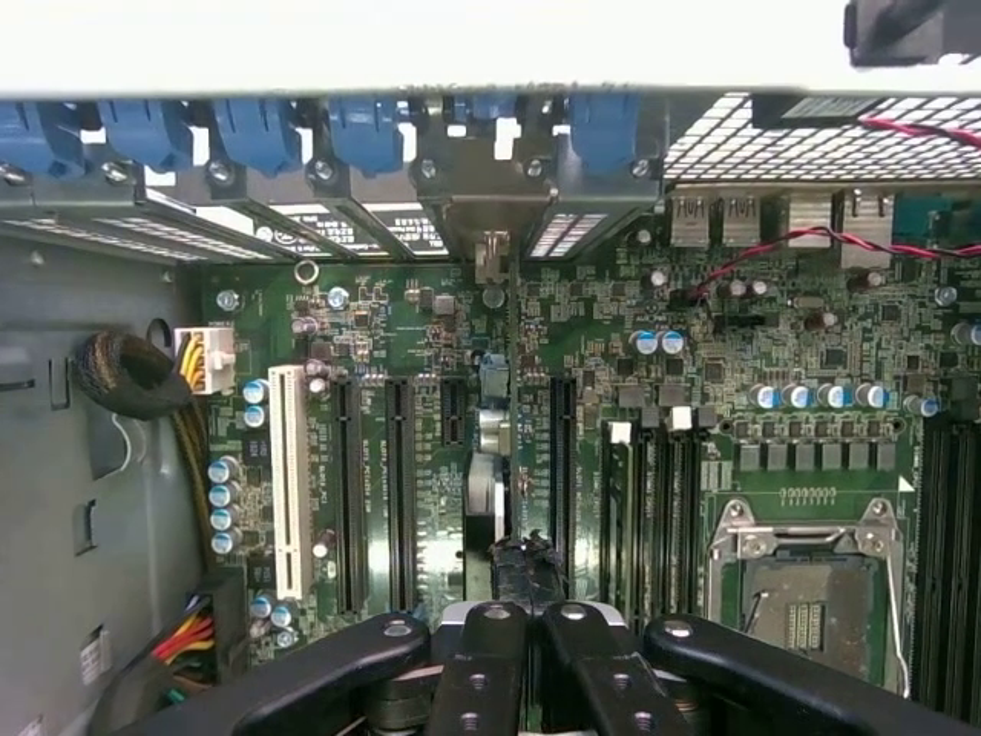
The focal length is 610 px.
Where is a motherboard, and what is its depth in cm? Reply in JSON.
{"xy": [707, 443], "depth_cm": 22.8}
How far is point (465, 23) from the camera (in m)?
0.075
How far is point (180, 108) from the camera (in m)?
0.107
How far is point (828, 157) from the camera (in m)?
0.162
